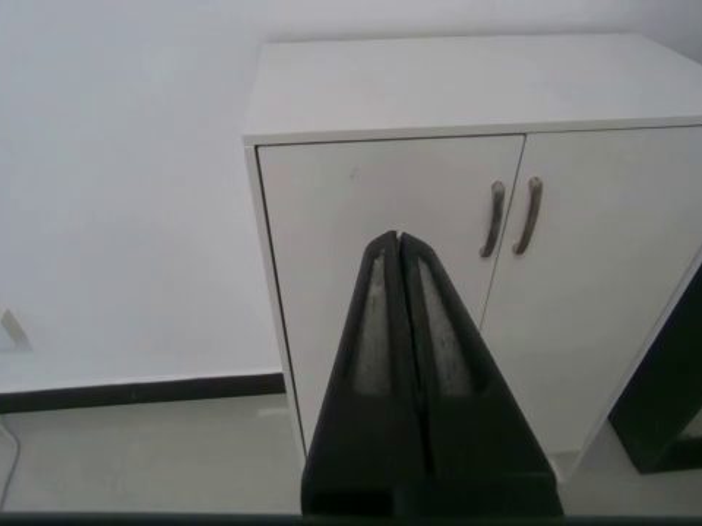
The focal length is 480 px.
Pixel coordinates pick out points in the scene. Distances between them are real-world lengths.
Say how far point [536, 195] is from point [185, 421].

79.1 cm.

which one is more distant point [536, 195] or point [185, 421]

Point [185, 421].

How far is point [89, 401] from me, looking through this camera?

94.1 cm.

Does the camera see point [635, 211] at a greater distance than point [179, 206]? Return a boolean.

False

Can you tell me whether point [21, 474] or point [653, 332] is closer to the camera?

Point [653, 332].

